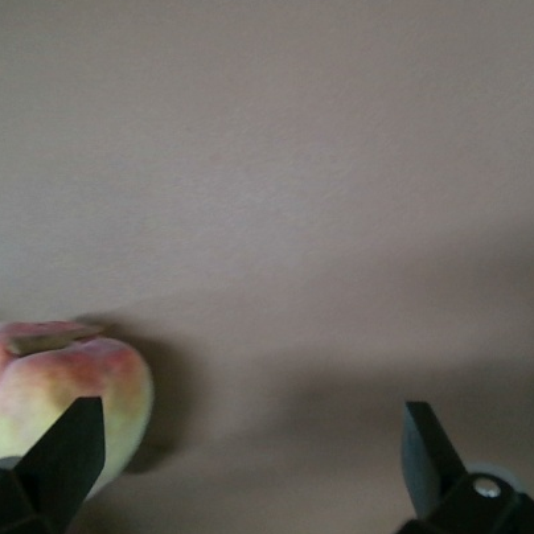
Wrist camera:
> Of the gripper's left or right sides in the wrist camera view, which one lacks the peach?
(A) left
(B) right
B
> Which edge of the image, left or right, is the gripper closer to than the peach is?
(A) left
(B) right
B
